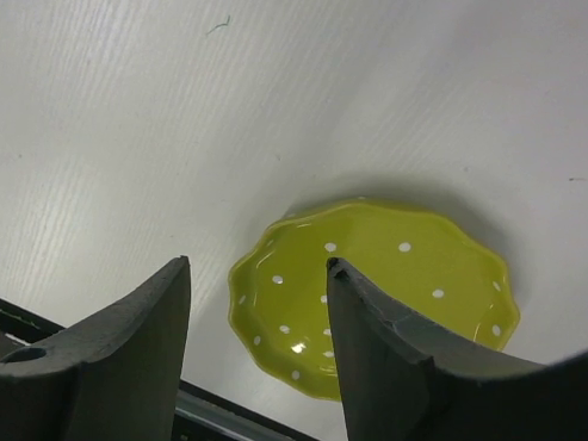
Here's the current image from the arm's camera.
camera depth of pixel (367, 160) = 28cm
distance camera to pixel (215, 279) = 35cm
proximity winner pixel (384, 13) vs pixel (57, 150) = Pixel (384, 13)
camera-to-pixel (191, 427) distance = 46cm
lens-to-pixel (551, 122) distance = 26cm
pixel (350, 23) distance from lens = 24cm
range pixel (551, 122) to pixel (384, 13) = 11cm
